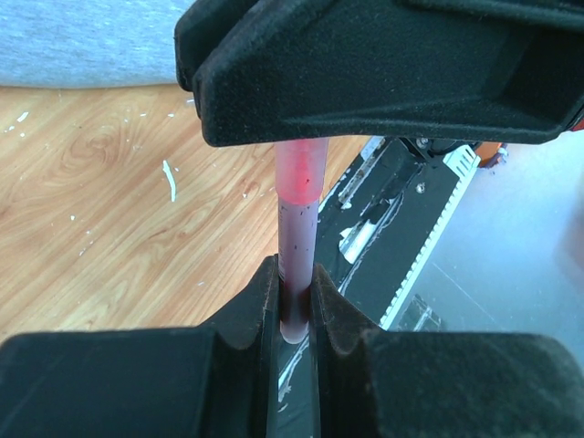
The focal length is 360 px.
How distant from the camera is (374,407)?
32mm

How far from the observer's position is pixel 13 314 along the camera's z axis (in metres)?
0.231

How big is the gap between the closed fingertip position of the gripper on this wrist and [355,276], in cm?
20.0

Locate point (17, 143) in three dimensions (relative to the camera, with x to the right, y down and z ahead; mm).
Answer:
(-195, -55, 245)

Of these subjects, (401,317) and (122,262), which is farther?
(401,317)

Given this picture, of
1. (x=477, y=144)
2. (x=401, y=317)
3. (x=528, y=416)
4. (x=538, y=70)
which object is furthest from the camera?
(x=477, y=144)

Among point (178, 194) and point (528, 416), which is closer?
point (528, 416)

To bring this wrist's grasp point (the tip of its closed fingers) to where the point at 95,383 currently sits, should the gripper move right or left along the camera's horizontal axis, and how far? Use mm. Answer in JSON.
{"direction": "left", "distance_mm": 17}

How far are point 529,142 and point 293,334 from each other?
9.3cm

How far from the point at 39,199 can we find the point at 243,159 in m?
0.153

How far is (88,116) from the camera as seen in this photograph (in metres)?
0.266

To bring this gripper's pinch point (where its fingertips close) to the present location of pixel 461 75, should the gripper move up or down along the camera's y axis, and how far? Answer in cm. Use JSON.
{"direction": "up", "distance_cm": 4.8}

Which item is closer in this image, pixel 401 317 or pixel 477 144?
pixel 401 317

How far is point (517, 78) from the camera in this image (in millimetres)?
78

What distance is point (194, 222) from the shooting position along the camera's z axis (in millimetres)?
287

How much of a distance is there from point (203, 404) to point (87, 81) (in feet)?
0.935

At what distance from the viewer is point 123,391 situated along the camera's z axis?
31 mm

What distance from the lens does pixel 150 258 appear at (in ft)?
0.885

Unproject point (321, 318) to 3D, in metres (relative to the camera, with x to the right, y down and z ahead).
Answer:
(0.006, 0.024, 0.088)

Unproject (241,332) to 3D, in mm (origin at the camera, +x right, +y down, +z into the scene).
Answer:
(-12, 24, 77)

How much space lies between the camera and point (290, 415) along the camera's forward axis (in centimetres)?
29.1

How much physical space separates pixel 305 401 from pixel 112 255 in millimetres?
194

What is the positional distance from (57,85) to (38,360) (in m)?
0.283

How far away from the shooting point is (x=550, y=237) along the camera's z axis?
47.2cm

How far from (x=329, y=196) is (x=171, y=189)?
0.144m

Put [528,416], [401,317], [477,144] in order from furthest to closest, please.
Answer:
[477,144] → [401,317] → [528,416]

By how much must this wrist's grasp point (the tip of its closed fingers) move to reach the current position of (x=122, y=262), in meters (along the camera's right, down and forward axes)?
(-0.128, 0.011, 0.112)
